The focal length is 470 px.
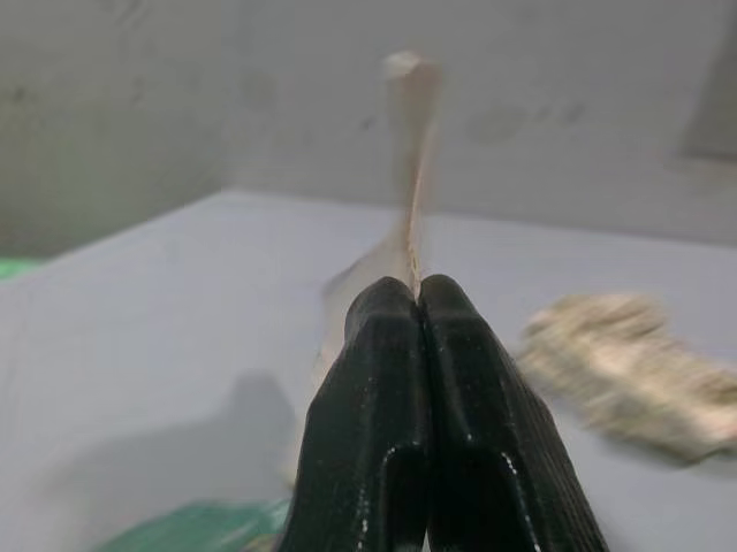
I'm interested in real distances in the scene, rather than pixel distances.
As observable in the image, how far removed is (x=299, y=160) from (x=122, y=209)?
13.59 inches

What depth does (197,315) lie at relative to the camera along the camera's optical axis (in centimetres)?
32.9

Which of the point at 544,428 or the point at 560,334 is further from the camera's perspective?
the point at 560,334

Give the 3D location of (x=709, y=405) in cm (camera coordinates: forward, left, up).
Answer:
(23.9, -17.5, -7.0)

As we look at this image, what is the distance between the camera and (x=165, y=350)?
28.3 cm

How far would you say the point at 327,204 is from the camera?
2.613ft

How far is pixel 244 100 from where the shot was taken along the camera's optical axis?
801 mm

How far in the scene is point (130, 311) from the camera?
0.33 meters

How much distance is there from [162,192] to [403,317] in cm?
86.8

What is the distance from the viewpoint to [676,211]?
0.79 metres

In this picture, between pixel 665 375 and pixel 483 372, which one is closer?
pixel 483 372

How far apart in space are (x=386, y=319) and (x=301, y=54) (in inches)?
31.84

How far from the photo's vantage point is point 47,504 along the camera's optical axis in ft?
0.58

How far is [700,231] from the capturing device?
790 millimetres

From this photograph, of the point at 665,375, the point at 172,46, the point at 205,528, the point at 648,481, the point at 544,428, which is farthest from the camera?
the point at 172,46

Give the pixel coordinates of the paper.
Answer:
[409, 138]

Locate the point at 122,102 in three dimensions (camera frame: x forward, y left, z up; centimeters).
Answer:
(80.7, 42.7, 29.0)

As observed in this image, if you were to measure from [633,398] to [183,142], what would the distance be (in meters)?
0.80
